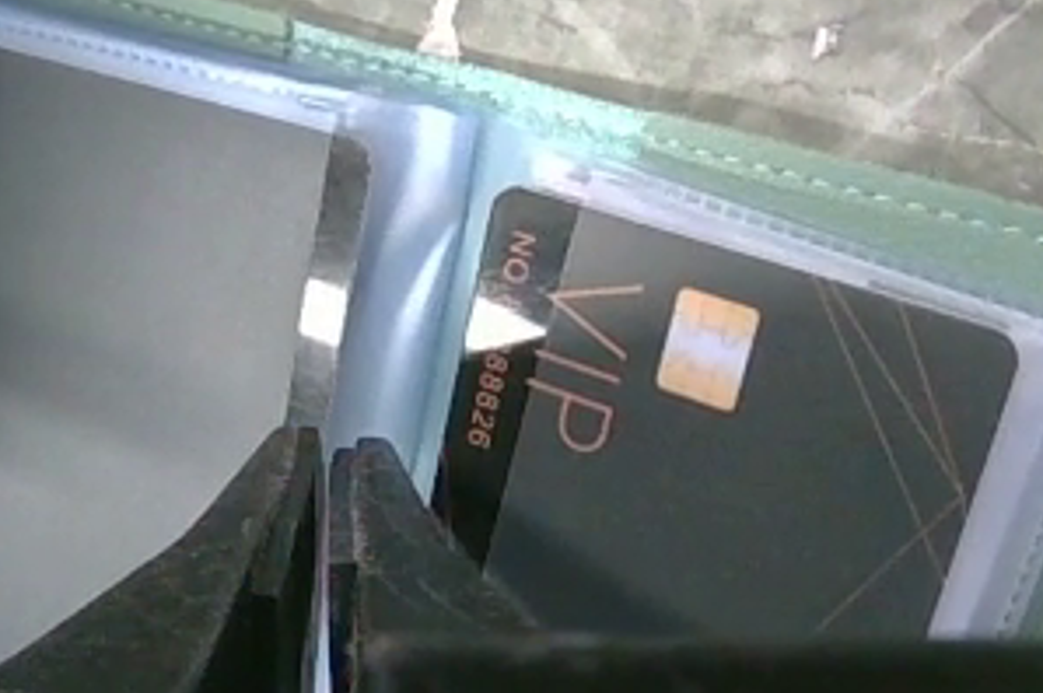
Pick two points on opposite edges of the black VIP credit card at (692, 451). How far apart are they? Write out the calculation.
True size ≈ 5.5 cm
Edges: (457, 382), (961, 530)
Size in pixels = √((961 − 457)² + (530 − 382)²) = 525 px
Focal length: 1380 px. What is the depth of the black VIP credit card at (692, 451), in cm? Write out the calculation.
Distance from the camera = focal length × true size ÷ size in pixels = 1380 × 5.5 ÷ 525 = 14.5 cm
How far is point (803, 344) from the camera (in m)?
0.14
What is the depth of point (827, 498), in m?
0.14
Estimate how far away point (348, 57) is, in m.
0.16
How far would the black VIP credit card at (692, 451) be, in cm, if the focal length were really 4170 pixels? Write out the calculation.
Distance from the camera = focal length × true size ÷ size in pixels = 4170 × 5.5 ÷ 525 = 43.7 cm
